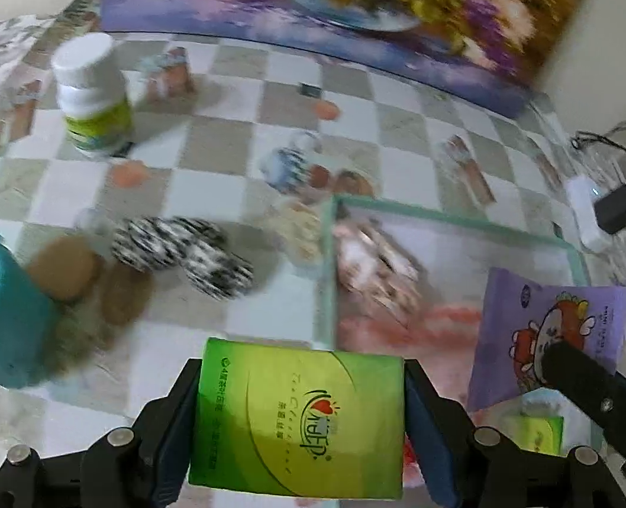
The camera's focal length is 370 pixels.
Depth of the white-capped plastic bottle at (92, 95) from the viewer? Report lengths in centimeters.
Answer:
21.2 centimeters
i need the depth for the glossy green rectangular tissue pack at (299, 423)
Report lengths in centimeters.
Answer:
9.5 centimeters
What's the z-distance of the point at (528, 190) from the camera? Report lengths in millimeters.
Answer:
392 millimeters
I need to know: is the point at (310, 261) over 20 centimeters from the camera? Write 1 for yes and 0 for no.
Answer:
1
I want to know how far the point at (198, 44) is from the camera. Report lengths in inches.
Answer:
14.4 inches
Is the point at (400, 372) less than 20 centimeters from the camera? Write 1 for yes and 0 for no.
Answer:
1
